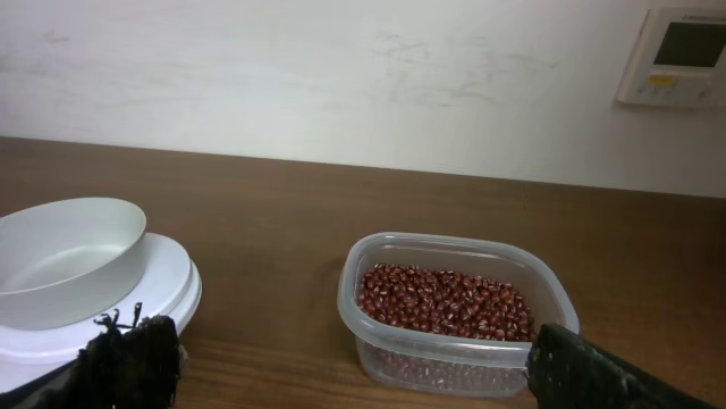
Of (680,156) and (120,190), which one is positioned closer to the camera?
(120,190)

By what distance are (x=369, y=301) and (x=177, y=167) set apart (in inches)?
17.71

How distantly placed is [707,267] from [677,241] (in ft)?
0.18

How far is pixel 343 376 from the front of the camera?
278 mm

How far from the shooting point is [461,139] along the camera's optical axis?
59.4 cm

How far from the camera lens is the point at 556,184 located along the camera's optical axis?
0.61 metres

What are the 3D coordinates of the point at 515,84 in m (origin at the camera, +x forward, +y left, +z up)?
(0.546, -0.232, 0.177)

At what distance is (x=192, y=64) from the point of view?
57.6cm

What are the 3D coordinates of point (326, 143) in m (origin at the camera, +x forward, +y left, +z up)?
(0.617, 0.056, 0.100)

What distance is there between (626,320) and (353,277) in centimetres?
27.4

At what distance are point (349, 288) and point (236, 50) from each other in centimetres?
45.9

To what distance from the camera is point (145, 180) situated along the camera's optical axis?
0.54 m

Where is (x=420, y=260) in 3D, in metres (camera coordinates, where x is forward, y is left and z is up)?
(0.317, -0.052, -0.049)

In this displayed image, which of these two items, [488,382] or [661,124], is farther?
[661,124]

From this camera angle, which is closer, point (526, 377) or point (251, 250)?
point (526, 377)

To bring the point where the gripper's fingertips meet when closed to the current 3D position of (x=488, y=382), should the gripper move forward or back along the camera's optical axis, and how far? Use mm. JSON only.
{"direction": "forward", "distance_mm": 157}

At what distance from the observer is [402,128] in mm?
594

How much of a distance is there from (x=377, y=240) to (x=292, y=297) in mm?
106

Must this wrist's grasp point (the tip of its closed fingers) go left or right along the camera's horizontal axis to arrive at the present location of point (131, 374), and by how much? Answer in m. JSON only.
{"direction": "left", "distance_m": 0.047}

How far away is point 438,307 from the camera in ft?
0.90

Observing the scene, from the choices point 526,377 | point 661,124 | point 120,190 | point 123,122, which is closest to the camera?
point 526,377

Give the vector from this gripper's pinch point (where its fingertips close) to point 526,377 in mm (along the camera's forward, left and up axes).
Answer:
(145, -110, -79)

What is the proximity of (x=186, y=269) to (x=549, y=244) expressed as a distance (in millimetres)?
405

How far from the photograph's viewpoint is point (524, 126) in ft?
1.88

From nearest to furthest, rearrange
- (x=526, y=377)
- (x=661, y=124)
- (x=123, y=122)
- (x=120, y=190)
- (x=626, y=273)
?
(x=526, y=377) < (x=626, y=273) < (x=120, y=190) < (x=661, y=124) < (x=123, y=122)

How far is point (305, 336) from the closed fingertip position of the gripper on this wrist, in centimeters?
23.2

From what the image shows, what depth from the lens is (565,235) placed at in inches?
18.54
